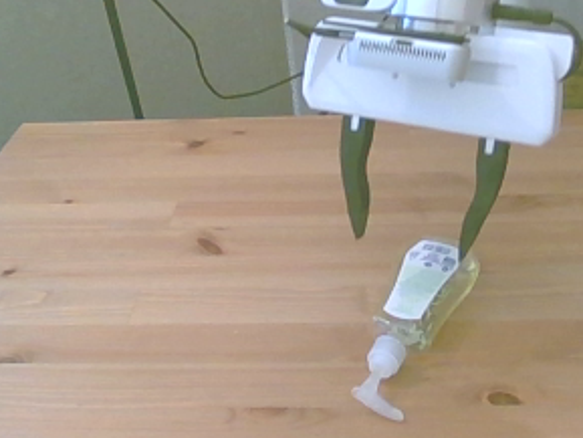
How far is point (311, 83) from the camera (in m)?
0.63
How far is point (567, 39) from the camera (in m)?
0.56
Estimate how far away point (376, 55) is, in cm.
60.7
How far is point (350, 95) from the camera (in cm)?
61.7
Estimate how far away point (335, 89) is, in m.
0.62
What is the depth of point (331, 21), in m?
0.61
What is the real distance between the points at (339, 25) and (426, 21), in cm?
7.4
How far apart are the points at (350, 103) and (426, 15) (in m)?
0.10
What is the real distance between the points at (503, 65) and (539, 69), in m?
0.03
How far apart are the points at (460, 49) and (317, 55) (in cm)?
11.5
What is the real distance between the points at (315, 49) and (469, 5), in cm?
12.9
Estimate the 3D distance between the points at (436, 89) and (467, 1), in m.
0.07
